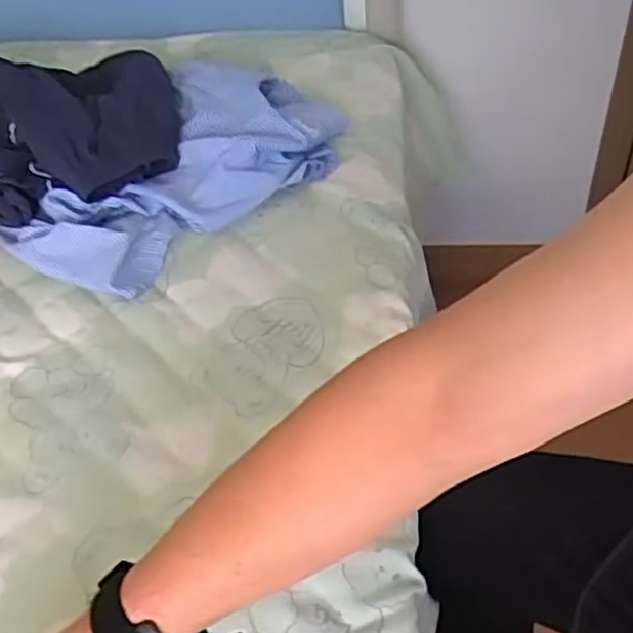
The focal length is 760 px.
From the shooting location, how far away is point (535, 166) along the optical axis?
1.486m

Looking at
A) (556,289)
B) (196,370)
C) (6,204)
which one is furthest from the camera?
(6,204)

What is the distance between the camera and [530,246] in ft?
5.197

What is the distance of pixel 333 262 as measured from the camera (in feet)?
2.639

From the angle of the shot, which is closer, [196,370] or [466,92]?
[196,370]

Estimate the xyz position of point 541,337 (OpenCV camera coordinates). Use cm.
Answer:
(9.8, 0.9, 32.3)

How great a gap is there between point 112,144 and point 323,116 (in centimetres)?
26.1

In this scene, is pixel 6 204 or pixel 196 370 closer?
pixel 196 370

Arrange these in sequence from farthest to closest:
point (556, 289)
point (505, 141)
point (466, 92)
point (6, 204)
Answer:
1. point (505, 141)
2. point (466, 92)
3. point (6, 204)
4. point (556, 289)

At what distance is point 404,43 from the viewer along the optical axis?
1170mm

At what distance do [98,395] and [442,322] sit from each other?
0.439m

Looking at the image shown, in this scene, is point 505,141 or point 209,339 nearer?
point 209,339

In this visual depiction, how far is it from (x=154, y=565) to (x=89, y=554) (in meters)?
0.217

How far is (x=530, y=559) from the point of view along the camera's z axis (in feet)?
2.160

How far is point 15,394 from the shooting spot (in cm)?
74.0

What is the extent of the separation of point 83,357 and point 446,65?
2.443ft

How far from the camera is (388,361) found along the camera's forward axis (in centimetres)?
38.0

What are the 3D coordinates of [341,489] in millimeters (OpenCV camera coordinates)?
(14, 90, 391)

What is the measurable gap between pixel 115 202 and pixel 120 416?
10.88 inches

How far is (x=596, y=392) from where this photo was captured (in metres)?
0.337

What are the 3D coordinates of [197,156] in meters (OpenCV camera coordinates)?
(-0.133, -0.182, 0.896)

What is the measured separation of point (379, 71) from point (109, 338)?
57.8cm

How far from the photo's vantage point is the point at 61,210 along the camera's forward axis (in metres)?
0.860
